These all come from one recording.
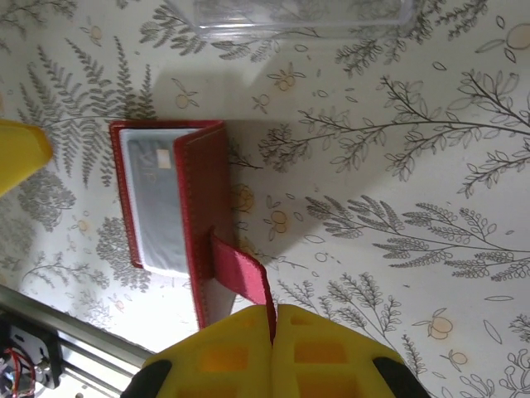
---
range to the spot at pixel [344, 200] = 0.166 m
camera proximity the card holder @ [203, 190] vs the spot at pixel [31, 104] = the card holder @ [203, 190]
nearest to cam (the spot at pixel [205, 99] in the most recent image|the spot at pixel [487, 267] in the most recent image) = the spot at pixel [487, 267] in the most recent image
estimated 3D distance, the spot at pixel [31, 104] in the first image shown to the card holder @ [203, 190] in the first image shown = 0.187 m
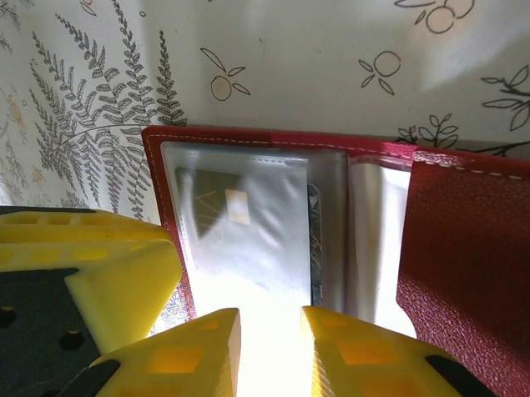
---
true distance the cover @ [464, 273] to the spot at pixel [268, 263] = 0.055 m
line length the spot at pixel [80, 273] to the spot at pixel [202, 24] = 0.080 m
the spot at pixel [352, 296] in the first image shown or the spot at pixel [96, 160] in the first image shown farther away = the spot at pixel [96, 160] in the first image shown
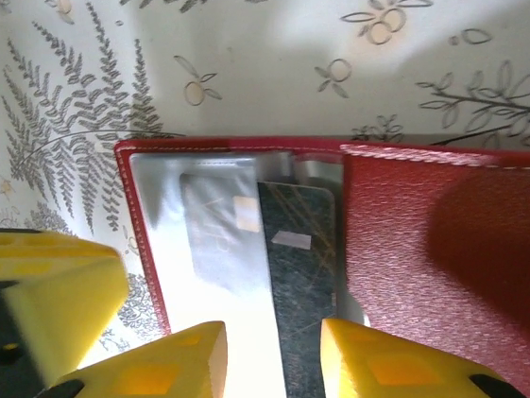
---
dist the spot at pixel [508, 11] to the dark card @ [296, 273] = 0.082 m
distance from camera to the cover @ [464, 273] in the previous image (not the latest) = 0.073 m
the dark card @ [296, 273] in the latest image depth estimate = 0.112 m
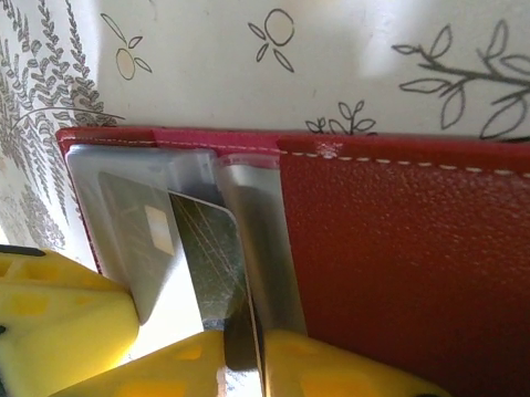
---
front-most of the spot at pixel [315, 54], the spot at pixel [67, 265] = the spot at pixel [315, 54]
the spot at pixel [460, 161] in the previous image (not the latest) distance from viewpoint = 0.079 m
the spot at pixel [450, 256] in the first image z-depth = 0.153 m
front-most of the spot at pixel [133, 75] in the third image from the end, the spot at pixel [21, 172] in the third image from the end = the spot at pixel [133, 75] in the third image from the end
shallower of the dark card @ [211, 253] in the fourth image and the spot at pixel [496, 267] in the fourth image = the spot at pixel [496, 267] in the fourth image
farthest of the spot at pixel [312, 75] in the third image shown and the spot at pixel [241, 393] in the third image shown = the spot at pixel [241, 393] in the third image shown
